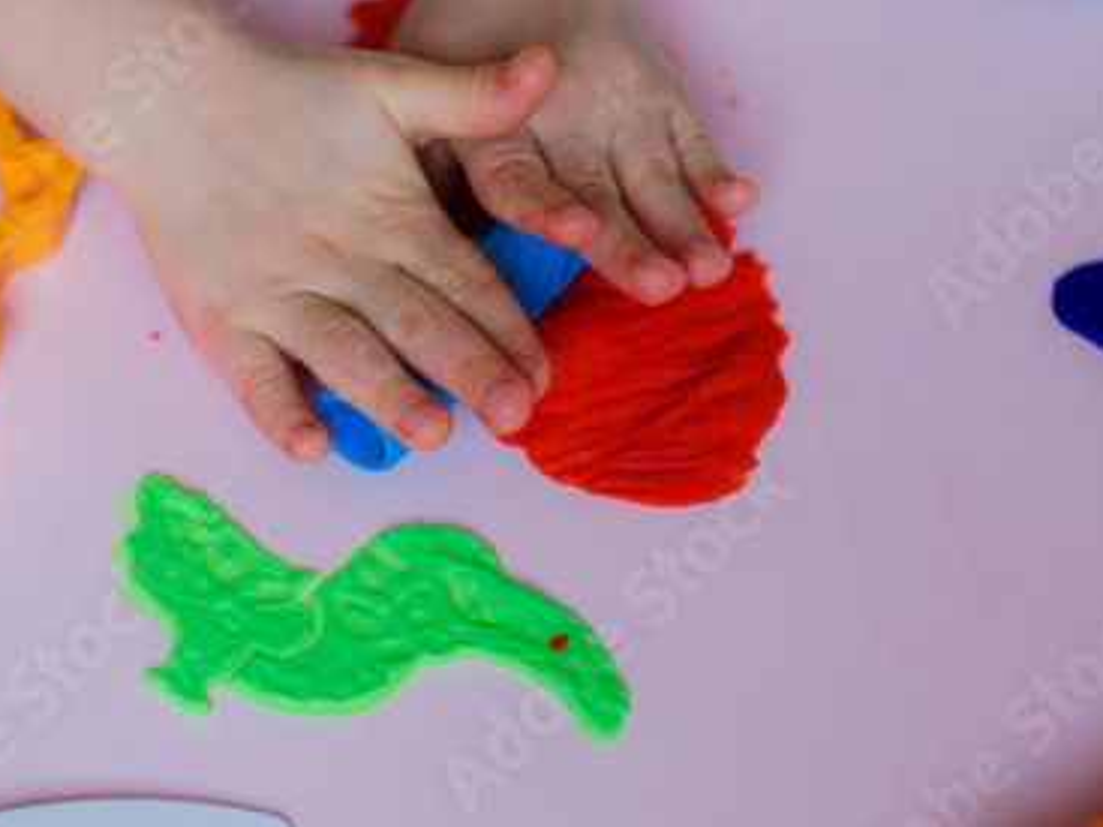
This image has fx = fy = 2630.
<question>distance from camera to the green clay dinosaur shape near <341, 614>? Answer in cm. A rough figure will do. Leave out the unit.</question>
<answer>61</answer>
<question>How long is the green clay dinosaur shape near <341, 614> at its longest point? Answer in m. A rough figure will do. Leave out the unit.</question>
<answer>0.12</answer>
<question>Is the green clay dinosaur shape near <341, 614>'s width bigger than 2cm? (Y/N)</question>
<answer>Y</answer>
